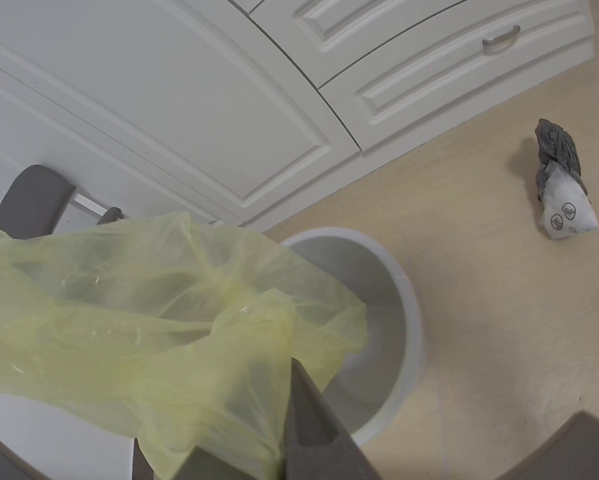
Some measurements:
- Ranking point (202, 177) and point (180, 147) by distance from the camera, which comes out farther?
- point (202, 177)
- If you stretched a string from point (316, 180) straight to point (180, 147), how long would it be?
- 353 millimetres
- Has point (386, 359) got more than 700 millimetres of space between it and the camera? (Y/N)
- N
- Is point (320, 78) more distant from the camera than 170 millimetres? (Y/N)
- Y
